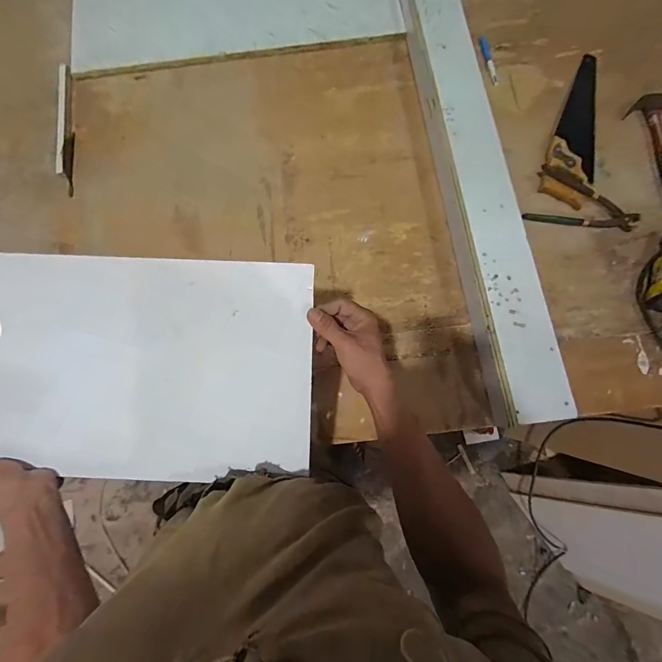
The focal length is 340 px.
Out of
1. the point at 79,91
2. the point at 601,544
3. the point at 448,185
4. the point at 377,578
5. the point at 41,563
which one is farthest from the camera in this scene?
the point at 601,544

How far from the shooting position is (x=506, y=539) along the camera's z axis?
1.311 m

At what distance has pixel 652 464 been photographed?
0.990 meters

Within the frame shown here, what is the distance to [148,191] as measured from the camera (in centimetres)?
74.6

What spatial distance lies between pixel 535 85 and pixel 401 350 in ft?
2.243

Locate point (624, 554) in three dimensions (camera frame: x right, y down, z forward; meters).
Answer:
(1.040, 0.791, 1.212)

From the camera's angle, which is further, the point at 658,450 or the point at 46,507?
the point at 658,450

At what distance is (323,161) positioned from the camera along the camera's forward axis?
2.481 ft

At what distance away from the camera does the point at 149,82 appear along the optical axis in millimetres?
795

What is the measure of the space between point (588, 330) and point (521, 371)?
0.152 m

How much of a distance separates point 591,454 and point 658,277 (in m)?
0.804

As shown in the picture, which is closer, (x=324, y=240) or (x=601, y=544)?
(x=324, y=240)

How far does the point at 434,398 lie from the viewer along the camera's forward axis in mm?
634

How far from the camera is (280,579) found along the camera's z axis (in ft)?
0.779

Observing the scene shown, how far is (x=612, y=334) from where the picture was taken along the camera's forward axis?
673 millimetres

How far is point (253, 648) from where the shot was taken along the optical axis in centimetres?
17.4

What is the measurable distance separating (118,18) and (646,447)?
1807 mm

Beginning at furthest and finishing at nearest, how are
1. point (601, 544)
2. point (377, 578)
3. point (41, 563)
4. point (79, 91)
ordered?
1. point (601, 544)
2. point (79, 91)
3. point (41, 563)
4. point (377, 578)

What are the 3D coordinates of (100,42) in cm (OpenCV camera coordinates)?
(-54.2, -68.0, 80.5)

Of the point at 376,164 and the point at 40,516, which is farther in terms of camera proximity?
the point at 376,164

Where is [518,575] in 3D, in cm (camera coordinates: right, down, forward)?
(70.0, 91.1, 127.6)

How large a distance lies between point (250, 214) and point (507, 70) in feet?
2.247

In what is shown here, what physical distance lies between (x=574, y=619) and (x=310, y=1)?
2.060m
